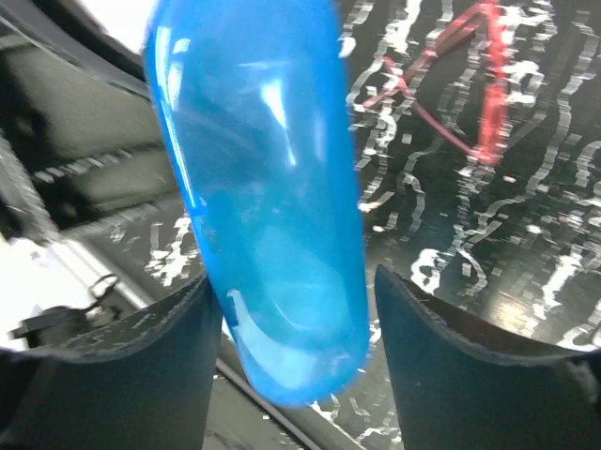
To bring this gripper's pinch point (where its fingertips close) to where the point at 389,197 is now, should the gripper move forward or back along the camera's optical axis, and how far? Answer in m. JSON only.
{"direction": "forward", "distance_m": 0.222}

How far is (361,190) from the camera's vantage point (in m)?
0.39

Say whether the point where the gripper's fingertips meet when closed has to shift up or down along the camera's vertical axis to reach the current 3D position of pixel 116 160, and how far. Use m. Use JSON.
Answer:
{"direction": "up", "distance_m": 0.044}

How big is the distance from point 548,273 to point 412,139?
172 mm

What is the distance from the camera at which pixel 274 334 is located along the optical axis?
12.4cm

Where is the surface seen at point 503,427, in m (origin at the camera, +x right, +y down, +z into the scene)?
(0.033, 0.033, 0.060)

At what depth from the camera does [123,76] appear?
0.12 m

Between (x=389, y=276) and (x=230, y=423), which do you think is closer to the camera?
(x=389, y=276)

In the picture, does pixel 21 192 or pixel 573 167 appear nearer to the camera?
pixel 21 192

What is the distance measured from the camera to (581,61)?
31.1 cm

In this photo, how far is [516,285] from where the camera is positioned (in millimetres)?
313

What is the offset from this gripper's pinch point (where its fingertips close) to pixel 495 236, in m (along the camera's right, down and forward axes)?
(0.171, -0.012, 0.175)

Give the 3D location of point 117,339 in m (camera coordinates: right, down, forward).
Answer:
(-0.038, 0.023, 0.074)

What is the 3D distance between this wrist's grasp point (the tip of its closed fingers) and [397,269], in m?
0.23

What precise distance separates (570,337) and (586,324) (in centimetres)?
1.6

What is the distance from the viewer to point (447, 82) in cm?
35.9

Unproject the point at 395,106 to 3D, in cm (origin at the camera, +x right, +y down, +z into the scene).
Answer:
(9.5, -12.7, 38.0)

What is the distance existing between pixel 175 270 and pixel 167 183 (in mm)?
376

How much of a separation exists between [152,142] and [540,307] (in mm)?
320

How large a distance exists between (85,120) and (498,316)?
33.0cm

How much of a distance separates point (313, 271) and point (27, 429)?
0.08 metres

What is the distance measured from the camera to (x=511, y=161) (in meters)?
0.33

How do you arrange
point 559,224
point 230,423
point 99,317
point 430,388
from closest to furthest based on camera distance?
point 430,388 < point 559,224 < point 230,423 < point 99,317

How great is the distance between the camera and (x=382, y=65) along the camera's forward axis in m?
0.39

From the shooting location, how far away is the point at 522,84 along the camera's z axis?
329mm

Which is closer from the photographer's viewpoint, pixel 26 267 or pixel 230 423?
pixel 230 423

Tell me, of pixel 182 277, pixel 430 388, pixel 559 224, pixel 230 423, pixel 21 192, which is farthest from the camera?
pixel 182 277
